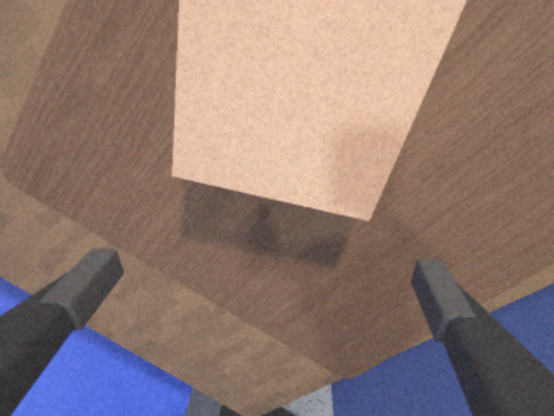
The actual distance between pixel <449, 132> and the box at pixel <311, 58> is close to 117 mm.
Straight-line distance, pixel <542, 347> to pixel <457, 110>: 433 mm.
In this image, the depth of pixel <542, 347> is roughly 427 mm.
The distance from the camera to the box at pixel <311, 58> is 167 mm.
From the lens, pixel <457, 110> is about 213 mm away.
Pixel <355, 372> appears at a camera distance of 354 mm.
